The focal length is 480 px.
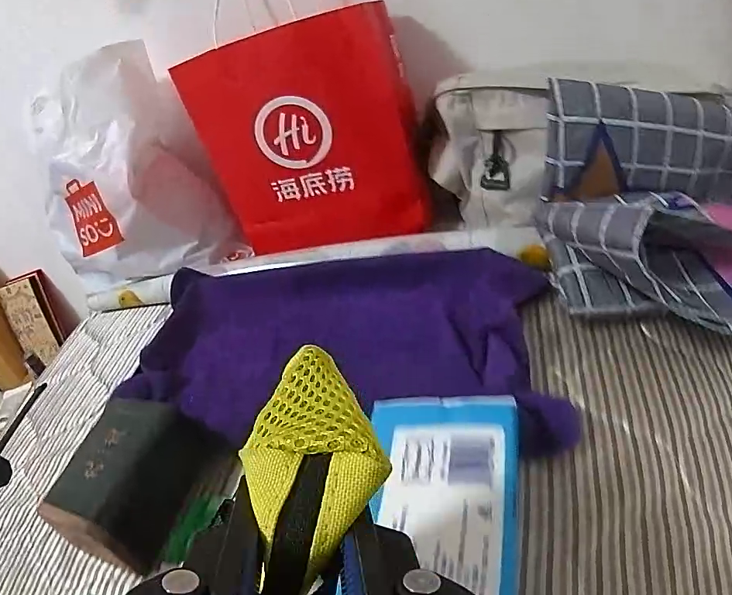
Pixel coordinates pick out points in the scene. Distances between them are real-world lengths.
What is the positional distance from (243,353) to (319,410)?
0.357m

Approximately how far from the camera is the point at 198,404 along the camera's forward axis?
40.3cm

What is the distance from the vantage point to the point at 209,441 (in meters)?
0.349

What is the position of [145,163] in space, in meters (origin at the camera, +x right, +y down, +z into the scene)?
(-0.254, -0.167, 0.508)

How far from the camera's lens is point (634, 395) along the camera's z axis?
314 mm

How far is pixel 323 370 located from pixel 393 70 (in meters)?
0.444

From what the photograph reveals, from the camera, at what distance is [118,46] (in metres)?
0.460

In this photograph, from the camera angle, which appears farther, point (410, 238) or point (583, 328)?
point (410, 238)

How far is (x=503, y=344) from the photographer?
336mm

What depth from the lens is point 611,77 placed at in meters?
0.422

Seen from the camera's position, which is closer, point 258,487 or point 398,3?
point 258,487

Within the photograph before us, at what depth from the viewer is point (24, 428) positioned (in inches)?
17.64

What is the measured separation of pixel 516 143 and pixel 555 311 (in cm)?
17.5

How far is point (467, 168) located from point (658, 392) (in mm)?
302

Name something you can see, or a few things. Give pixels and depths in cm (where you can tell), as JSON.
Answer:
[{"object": "yellow pouch", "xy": [315, 447], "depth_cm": 10.6}, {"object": "striped bed", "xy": [718, 501]}]

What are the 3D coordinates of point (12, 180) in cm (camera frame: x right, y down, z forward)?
(-64.8, -25.2, 69.8)

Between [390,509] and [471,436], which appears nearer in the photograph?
[390,509]

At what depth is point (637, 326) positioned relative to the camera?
372 mm
